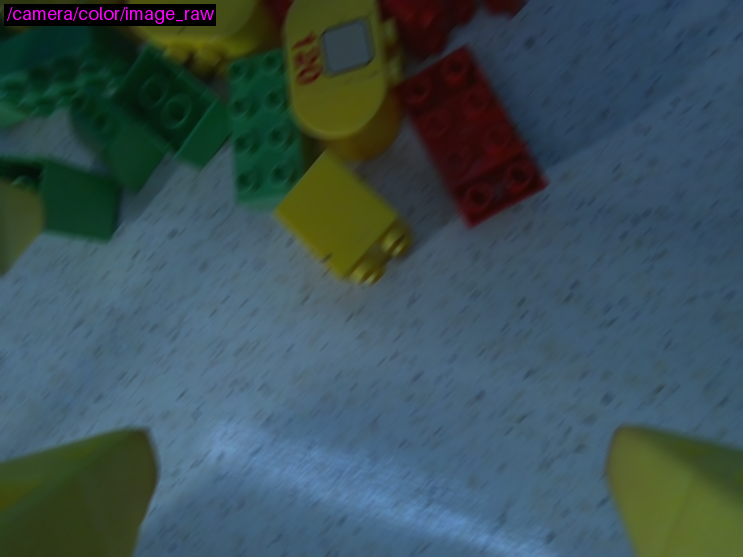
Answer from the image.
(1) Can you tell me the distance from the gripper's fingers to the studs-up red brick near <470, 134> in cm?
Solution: 12.3 centimetres
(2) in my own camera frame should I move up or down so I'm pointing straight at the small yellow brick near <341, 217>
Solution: Up
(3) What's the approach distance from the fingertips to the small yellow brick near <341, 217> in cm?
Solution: 9.2 centimetres
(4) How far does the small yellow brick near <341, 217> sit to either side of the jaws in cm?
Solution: Left 1.4 centimetres
